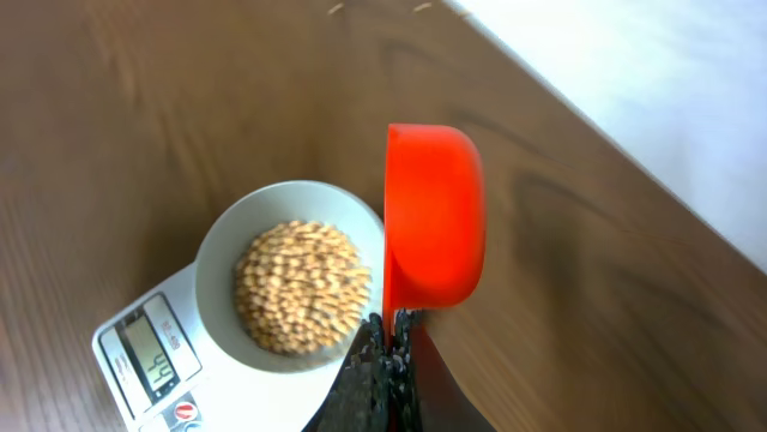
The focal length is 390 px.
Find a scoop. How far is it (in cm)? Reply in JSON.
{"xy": [435, 184], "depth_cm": 9.5}
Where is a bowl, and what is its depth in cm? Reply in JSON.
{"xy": [300, 199], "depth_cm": 26.5}
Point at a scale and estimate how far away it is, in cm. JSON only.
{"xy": [185, 389], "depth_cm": 26.5}
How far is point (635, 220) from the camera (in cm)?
34.4
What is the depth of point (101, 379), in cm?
28.3
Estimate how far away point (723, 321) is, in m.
0.311
